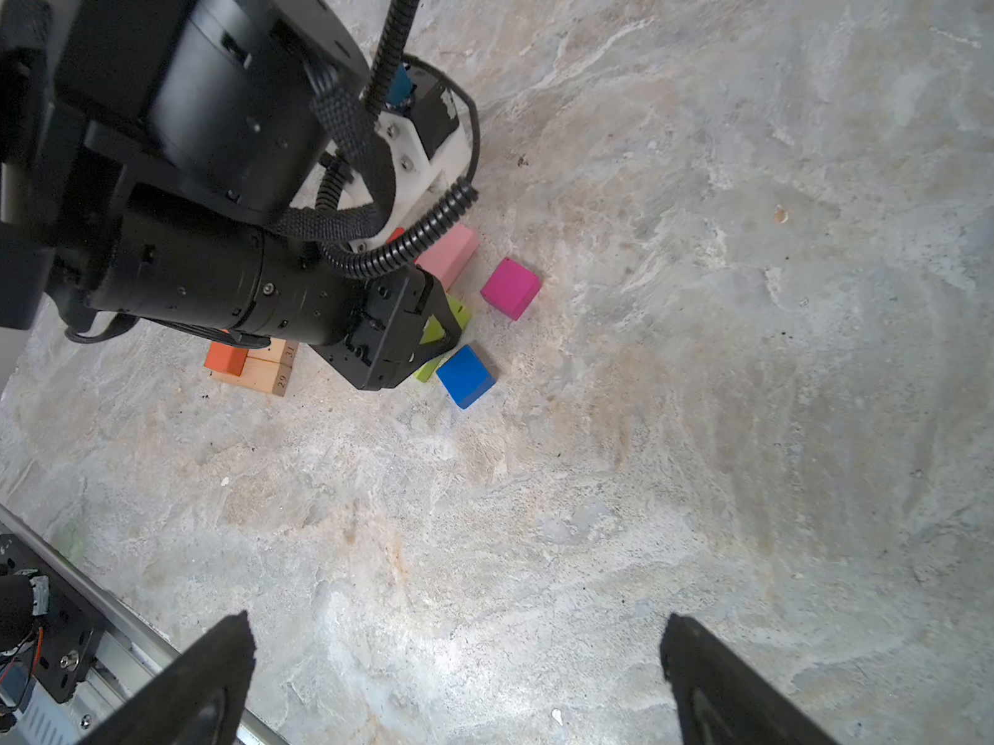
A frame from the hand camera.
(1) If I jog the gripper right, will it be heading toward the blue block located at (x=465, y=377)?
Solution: yes
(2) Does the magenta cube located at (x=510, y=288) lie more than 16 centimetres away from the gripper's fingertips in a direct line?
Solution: yes
